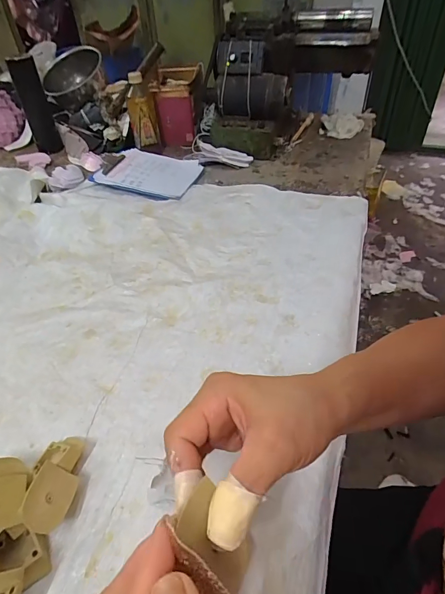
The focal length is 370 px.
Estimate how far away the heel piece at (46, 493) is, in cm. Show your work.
Opposite edges: (63, 468), (31, 531)
Actual span ≈ 6.5 cm
Span in pixels = √((63 − 31)² + (531 − 468)²) = 71 px
Distance = focal length × actual span / span in pixels = 370 × 6.5 / 71 = 33.9 cm
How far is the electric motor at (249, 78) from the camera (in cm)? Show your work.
Opposite edges: (253, 39), (253, 120)
Actual span ≈ 18.8 cm
Span in pixels = 120 − 39 = 81 px
Distance = focal length × actual span / span in pixels = 370 × 18.8 / 81 = 85.9 cm
